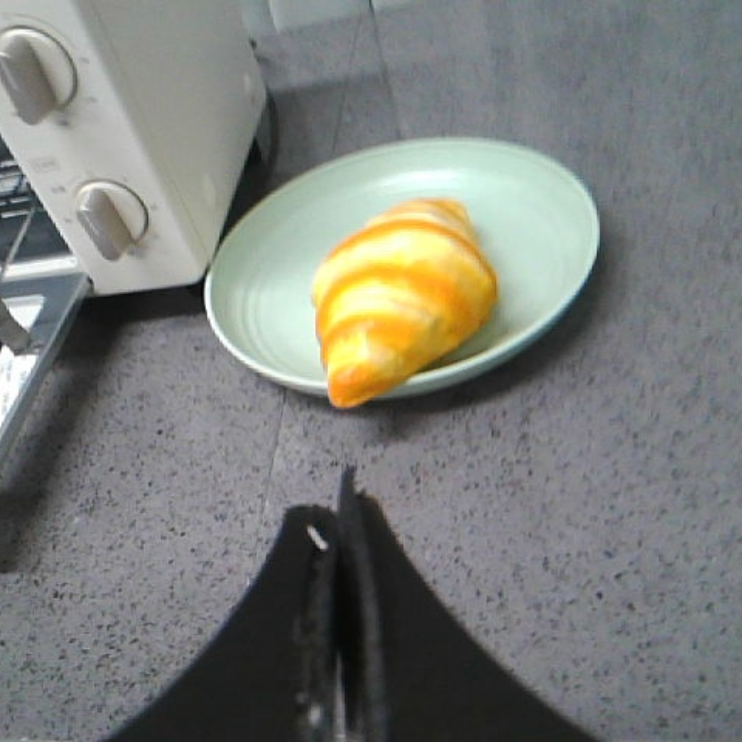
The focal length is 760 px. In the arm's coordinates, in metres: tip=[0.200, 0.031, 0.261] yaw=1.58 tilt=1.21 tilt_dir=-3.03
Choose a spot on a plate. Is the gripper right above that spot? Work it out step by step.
Plate: at (265, 296)
Spot straight below the gripper: below the image
Error right in the image ≈ -0.076 m
Error up in the image ≈ 0.262 m
Image right, in the arm's axes = (cos(yaw), sin(yaw)) = (cos(1.58), sin(1.58)) = (-0.009, 1.000)
Image up, in the arm's axes = (-sin(yaw), cos(yaw)) = (-1.000, -0.009)
Move = error right * image right + error up * image up = -0.076 * (-0.009, 1.000) + 0.262 * (-1.000, -0.009) = (-0.261, -0.078) m
Goal = tip + move = (0.200, 0.031) + (-0.261, -0.078) = (-0.061, -0.047) m
Length of the move = sqrt((-0.261)^2 + (-0.078)^2) = 0.272 m
Lined up (within 0.02 m)? 0.272 >= 0.02, so no
